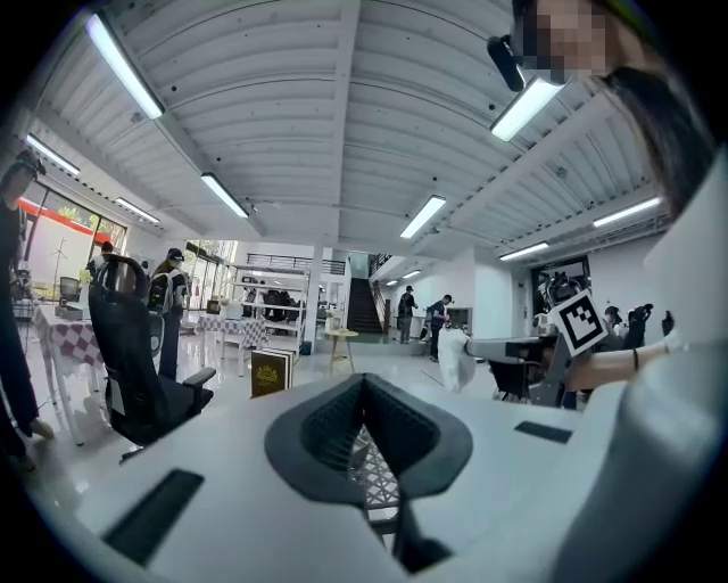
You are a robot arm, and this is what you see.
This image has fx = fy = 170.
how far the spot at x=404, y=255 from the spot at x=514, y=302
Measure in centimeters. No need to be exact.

325

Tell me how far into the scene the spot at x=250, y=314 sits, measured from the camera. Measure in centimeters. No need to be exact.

408

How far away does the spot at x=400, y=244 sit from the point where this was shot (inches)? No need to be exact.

167

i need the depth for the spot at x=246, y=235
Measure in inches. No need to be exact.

145

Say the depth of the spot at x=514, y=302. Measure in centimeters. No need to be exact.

367

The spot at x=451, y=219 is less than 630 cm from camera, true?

Yep.

